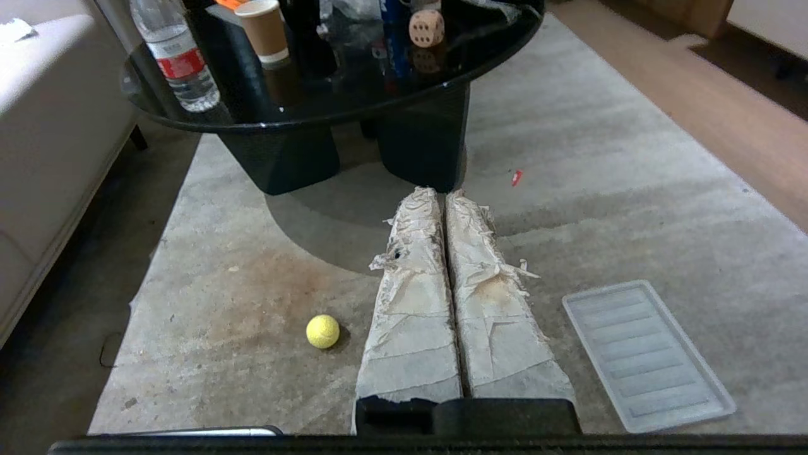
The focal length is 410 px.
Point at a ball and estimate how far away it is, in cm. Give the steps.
Pixel: (322, 330)
Opposite edges: (313, 346), (333, 317)
Apparent span = sqrt((333 - 313)^2 + (346 - 317)^2) = 35 px
Real span ≈ 6.7 cm
Depth = focal length * real span / apparent span = 410 * 6.7 / 35 = 78.5 cm
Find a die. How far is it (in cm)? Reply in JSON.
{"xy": [427, 28], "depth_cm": 72.1}
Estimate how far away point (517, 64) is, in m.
1.562
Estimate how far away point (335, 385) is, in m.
0.779
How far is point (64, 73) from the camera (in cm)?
103.1
